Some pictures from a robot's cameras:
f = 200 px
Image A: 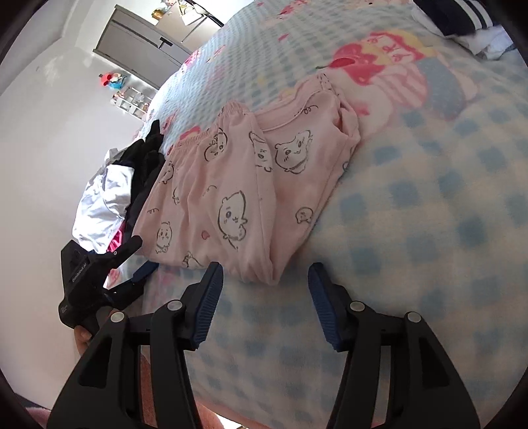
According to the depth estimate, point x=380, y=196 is 9.6cm from the camera.
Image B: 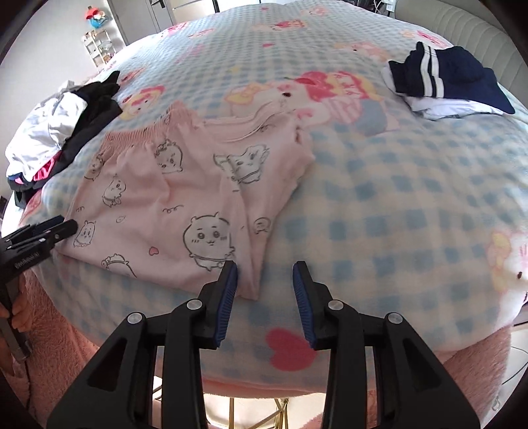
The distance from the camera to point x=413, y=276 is 10.2cm.
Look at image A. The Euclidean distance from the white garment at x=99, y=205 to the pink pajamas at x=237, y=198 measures 45.9cm.
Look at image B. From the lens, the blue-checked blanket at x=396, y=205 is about 12.2cm away.
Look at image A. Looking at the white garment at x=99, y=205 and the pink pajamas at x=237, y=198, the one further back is the white garment.
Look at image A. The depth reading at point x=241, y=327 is 13.4cm.
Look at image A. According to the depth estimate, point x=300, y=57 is 23.1cm from the camera.
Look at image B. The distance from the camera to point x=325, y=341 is 6.3cm.
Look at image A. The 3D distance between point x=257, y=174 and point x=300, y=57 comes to 24.0cm.
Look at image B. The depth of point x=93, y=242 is 14.9cm.
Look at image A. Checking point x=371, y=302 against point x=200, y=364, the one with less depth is point x=371, y=302.
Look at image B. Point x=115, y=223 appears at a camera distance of 15.6cm.
